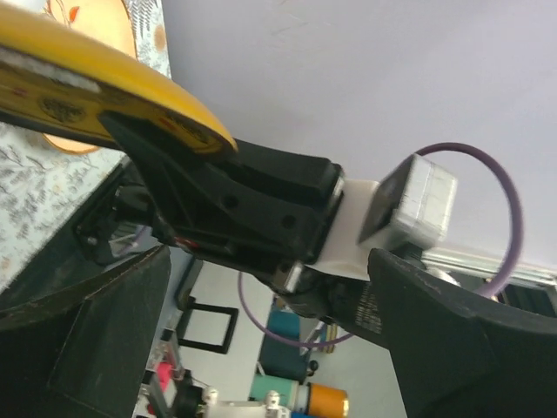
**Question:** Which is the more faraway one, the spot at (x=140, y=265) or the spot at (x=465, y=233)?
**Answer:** That would be the spot at (x=465, y=233).

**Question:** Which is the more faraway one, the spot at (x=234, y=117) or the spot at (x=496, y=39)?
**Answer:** That would be the spot at (x=234, y=117).

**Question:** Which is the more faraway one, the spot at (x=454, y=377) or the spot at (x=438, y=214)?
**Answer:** That would be the spot at (x=438, y=214).

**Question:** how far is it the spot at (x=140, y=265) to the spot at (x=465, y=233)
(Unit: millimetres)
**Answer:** That's roughly 874mm.

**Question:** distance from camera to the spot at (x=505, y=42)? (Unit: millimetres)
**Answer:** Maybe 518mm.

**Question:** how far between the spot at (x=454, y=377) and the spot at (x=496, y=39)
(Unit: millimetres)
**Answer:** My estimate is 612mm.

